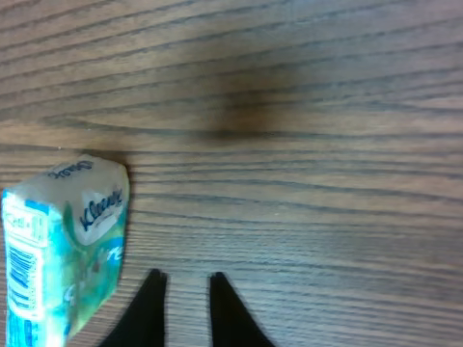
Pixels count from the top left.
Prompt: Can you confirm the jaws are lined up with the pack to within 0.03 m?
Response: no

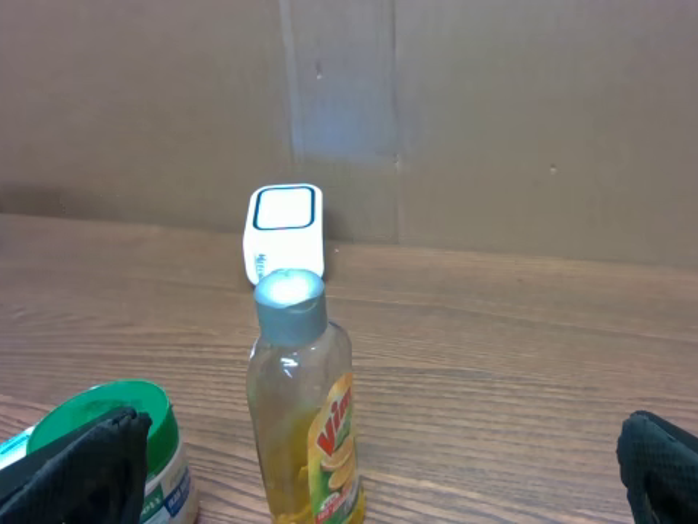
Prompt: Can you confirm the jaws are lined up with the bottle cap at (290, 291) to within 0.032 m?
Response: no

